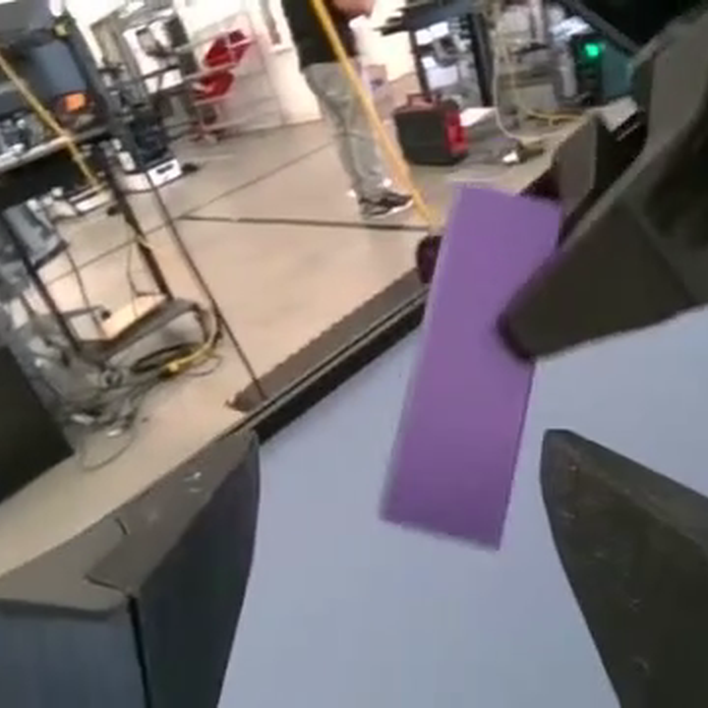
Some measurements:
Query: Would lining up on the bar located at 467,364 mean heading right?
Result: yes
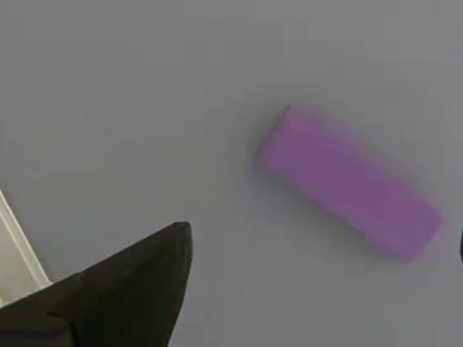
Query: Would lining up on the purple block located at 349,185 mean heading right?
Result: yes
